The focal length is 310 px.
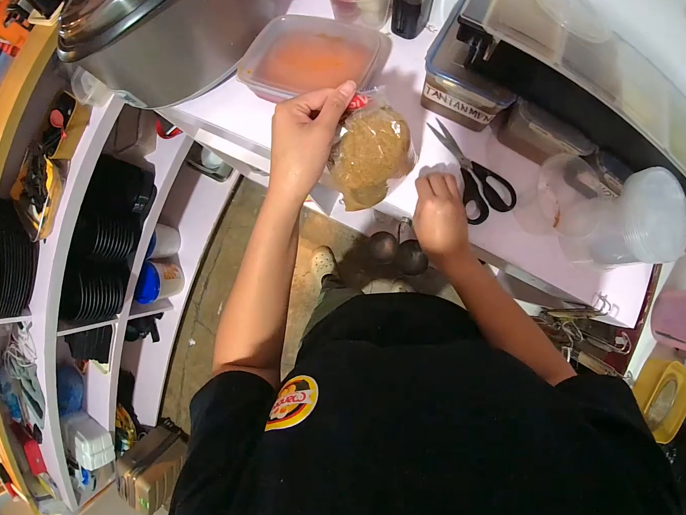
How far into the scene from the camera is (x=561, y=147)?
31.1 centimetres

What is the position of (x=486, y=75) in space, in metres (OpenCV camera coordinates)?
(0.171, -0.223, 0.307)

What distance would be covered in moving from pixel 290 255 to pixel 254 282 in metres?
0.05

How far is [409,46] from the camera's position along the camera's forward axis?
438mm

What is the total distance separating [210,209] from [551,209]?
1.19m

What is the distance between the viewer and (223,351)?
32.6cm

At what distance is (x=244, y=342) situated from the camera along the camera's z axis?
0.32 m

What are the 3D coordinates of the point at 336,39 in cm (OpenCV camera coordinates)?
(-2.0, -31.9, 38.2)

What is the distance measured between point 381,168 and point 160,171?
2.936 feet

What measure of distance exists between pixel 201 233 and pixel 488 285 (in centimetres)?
118.7

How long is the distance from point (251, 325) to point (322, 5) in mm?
593

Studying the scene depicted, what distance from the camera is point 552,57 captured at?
21.6 centimetres

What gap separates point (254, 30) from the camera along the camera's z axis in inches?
16.46

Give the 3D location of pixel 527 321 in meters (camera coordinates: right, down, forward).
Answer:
(0.210, 0.078, 0.311)

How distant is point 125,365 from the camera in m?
1.24

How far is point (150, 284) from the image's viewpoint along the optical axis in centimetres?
103.0

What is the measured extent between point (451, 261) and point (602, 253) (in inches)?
9.87

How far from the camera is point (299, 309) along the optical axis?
1.31m
